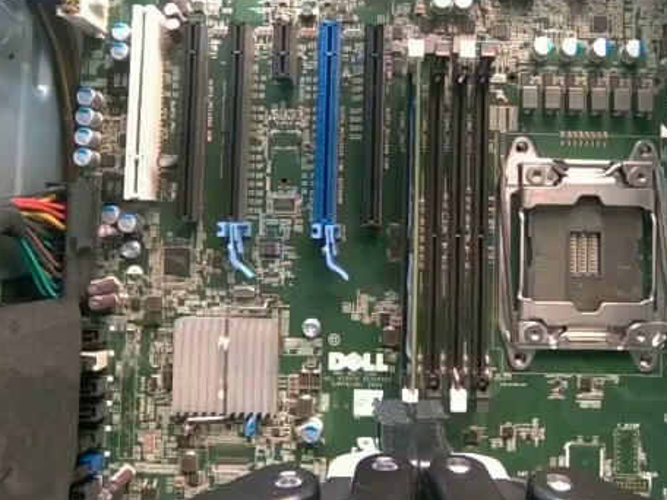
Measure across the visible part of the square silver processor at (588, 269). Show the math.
Actual span ≈ 8.3 cm
Edge pixels: (588, 348), (590, 160)
Apparent span = √((590 - 588)² + (348 - 160)²) = 188 px
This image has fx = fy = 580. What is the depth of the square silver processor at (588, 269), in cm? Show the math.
Distance from the camera = focal length · actual span / apparent span = 580 · 8.3 / 188 = 25.6 cm
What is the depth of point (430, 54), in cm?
25.9
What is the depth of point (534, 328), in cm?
25.2
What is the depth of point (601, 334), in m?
0.25
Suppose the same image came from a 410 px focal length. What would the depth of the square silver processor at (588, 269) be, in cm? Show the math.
Distance from the camera = focal length · actual span / apparent span = 410 · 8.3 / 188 = 18.1 cm
